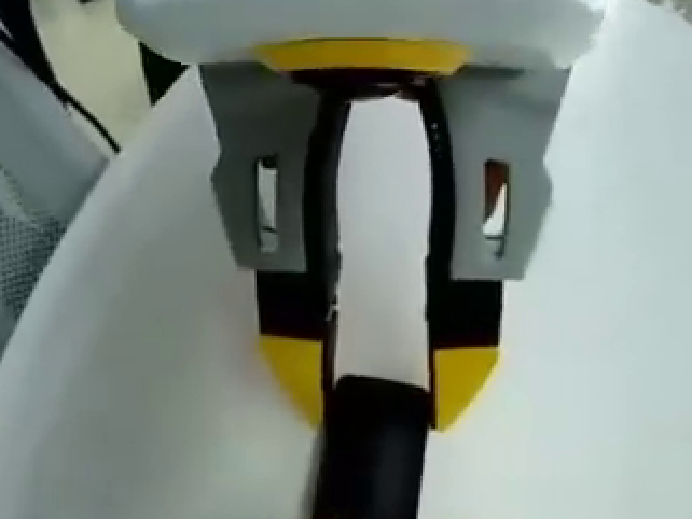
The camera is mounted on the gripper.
Quick one: point 128,46 nearer the lens than point 412,341?
A: Yes B: No
Answer:
B
From where the camera sits, does point 658,74 lie nearer than point 24,477?
A: No B: Yes
Answer:
A
Does the camera see point 238,347 from a shorter distance than point 328,517?
A: Yes B: No
Answer:
B
Please report the distance between the lens and point 546,324.
A: 0.199 metres B: 0.095 metres C: 0.138 metres
Answer:
A
